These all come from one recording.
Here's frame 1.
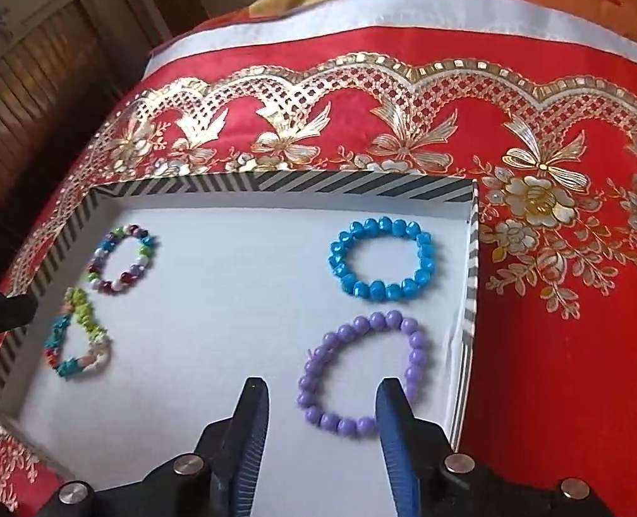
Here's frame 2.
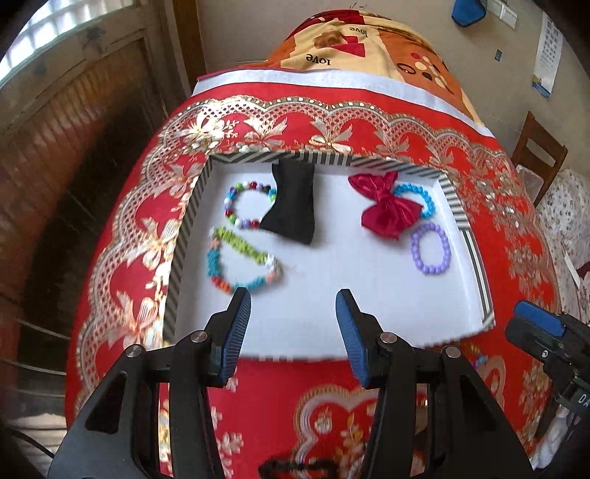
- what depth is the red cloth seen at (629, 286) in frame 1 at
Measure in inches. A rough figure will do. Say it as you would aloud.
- Seven inches.
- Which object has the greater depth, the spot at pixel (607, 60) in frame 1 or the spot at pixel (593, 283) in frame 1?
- The spot at pixel (607, 60) in frame 1.
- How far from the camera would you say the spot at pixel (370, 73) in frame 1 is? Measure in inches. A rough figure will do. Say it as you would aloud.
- Twelve inches.
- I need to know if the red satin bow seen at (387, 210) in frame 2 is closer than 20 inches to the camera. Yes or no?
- Yes.
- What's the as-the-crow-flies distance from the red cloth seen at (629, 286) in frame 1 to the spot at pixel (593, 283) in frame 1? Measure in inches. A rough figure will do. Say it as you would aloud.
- One inch.
